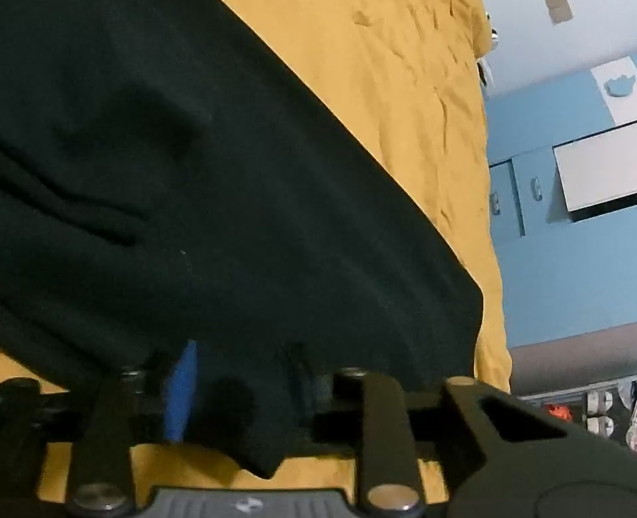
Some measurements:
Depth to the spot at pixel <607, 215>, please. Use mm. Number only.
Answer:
1450
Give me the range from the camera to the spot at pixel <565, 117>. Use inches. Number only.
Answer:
70.0
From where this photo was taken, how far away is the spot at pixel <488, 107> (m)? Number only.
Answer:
2.062
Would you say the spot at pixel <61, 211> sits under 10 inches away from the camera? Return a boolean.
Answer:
true
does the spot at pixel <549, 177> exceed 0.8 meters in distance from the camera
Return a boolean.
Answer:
true
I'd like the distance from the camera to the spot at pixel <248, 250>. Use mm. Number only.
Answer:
213
